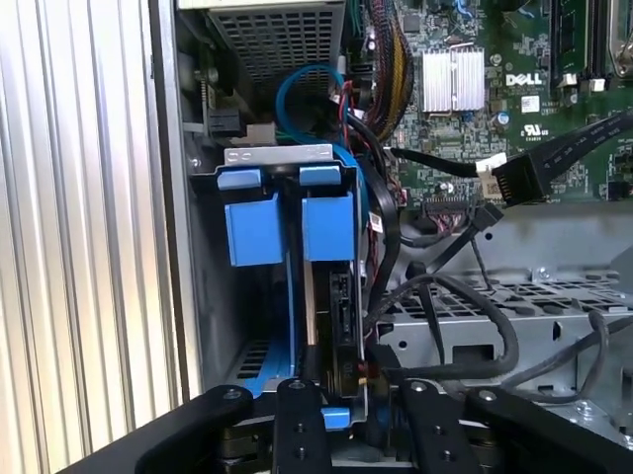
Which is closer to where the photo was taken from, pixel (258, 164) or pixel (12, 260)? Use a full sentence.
Between pixel (258, 164) and pixel (12, 260), the one closer to the camera is pixel (258, 164).

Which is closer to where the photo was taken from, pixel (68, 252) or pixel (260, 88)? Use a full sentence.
Between pixel (68, 252) and pixel (260, 88), the one closer to the camera is pixel (260, 88).

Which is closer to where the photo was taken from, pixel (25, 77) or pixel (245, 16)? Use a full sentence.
Between pixel (25, 77) and pixel (245, 16), the one closer to the camera is pixel (245, 16).

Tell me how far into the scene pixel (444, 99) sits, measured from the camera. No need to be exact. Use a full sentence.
The camera is separated from pixel (444, 99) by 11 inches.

